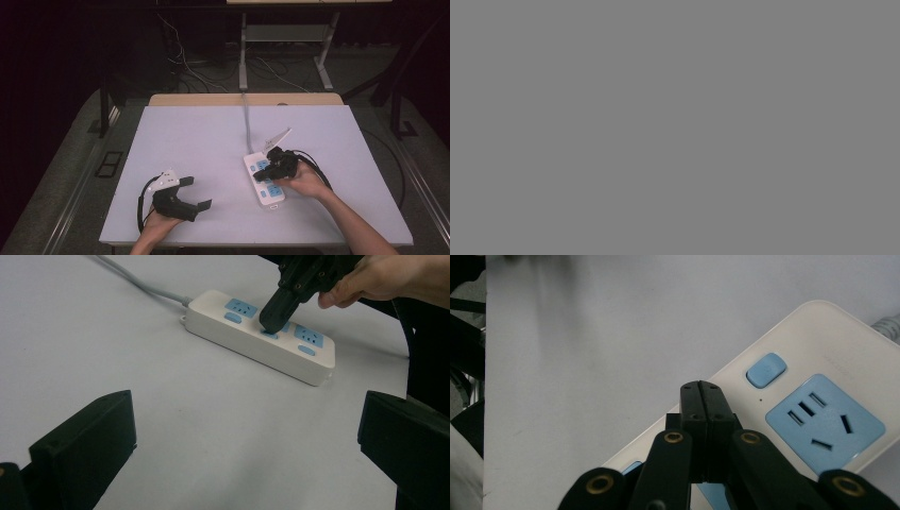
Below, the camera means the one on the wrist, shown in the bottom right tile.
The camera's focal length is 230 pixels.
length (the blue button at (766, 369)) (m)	0.019
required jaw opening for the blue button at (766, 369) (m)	0.012
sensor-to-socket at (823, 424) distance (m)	0.098
